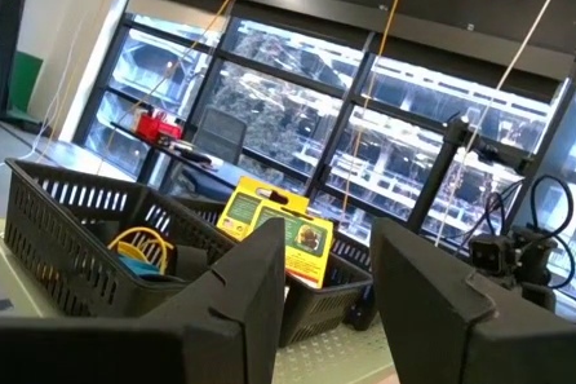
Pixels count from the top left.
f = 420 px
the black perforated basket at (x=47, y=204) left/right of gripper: left
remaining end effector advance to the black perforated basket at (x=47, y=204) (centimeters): 11.3
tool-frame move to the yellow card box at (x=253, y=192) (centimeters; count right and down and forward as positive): [-4.3, 10.3, 26.5]
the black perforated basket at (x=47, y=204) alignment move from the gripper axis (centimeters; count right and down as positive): [-14.5, 4.5]
